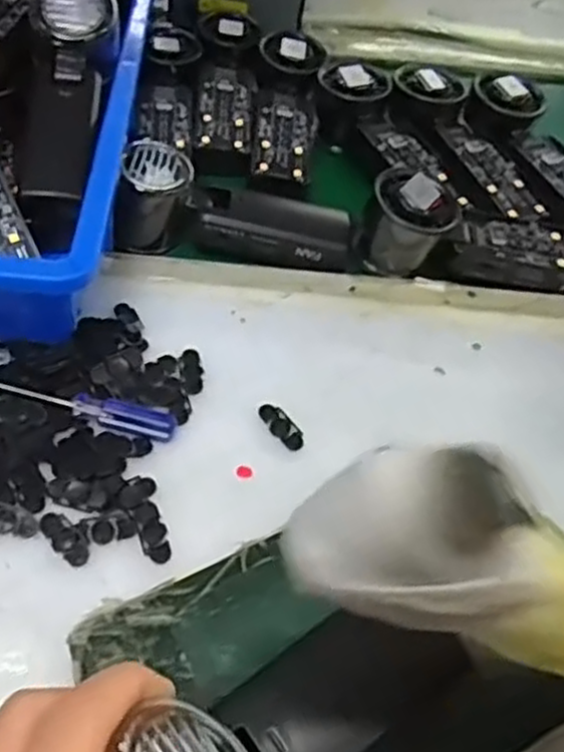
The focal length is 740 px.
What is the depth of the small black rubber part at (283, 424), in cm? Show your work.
Endpoints: (262, 405), (301, 449)
Real size ≈ 3.1 cm
Size in pixels = √((301 − 262)² + (449 − 405)²) = 59 px
Depth = focal length × real size ÷ size in pixels = 740 × 3.1 ÷ 59 = 38.9 cm
